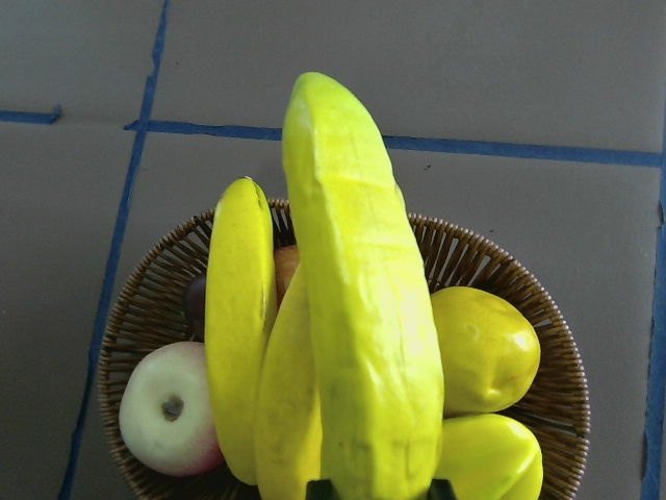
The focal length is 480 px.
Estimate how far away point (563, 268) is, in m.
0.33
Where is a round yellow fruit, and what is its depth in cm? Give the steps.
Position in the image: (489, 343)
Opposite edges: (481, 291), (496, 410)
Size in the image = sqrt((496 - 481)^2 + (410 - 291)^2) = 120 px
True size: about 6.5 cm
Distance from the camera = focal length * true size / size in the image = 480 * 6.5 / 120 = 26.0 cm
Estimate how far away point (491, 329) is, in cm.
25.5
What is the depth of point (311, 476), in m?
0.23
